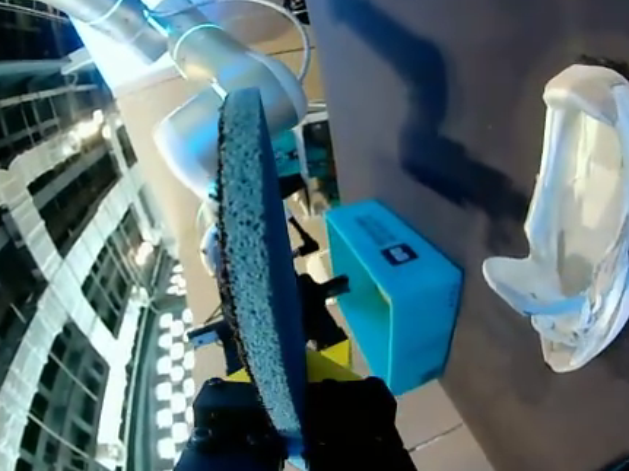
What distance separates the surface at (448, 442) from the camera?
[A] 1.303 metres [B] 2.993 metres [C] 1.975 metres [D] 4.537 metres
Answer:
A
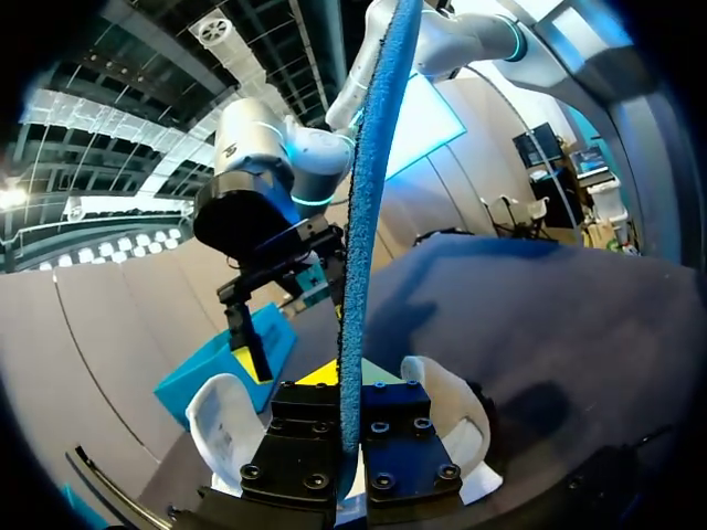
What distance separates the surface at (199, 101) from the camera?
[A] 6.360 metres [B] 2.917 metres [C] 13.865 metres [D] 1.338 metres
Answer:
B
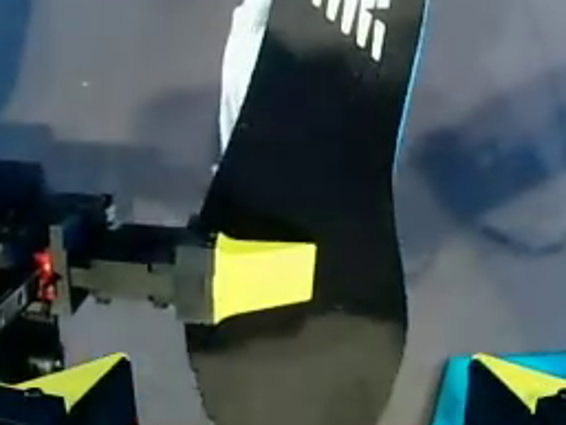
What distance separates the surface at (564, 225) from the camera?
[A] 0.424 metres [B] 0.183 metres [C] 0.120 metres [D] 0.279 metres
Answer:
A
